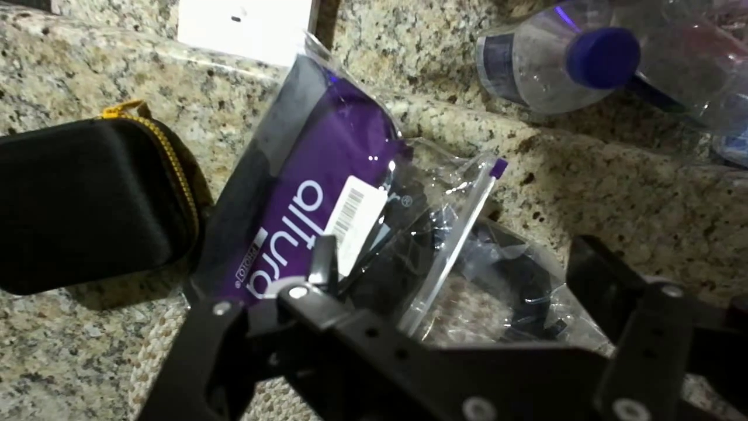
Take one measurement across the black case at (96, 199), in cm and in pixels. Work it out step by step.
Real size ≈ 9.4 cm
Endpoints: (80, 120), (112, 276)
Size in pixels = √((112 - 80)² + (276 - 120)²) = 159 px
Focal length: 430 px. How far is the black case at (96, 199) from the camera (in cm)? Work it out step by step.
Depth = focal length · real size / size in pixels = 430 · 9.4 / 159 = 25.4 cm
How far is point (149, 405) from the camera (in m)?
0.078
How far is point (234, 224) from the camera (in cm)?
27.3
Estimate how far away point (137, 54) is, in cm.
27.2
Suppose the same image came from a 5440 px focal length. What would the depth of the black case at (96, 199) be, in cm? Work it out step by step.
Depth = focal length · real size / size in pixels = 5440 · 9.4 / 159 = 321.6 cm
